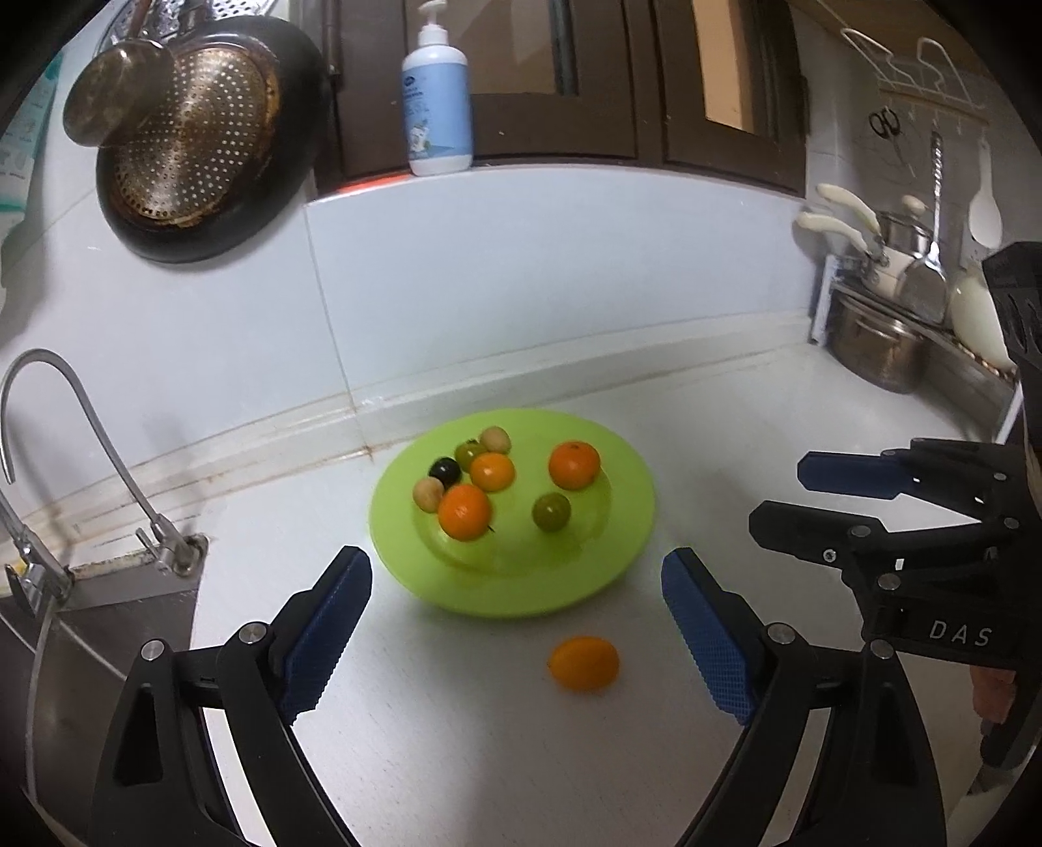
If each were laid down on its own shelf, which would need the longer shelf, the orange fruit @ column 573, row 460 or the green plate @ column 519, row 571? the green plate
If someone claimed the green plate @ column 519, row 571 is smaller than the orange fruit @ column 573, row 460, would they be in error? yes
